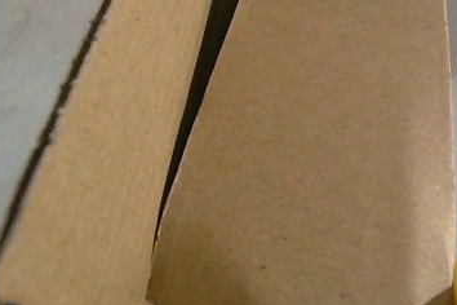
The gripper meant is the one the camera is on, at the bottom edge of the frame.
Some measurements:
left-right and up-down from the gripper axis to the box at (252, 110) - 0.01 m to the left; 0.03 m up
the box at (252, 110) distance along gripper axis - 0.02 m
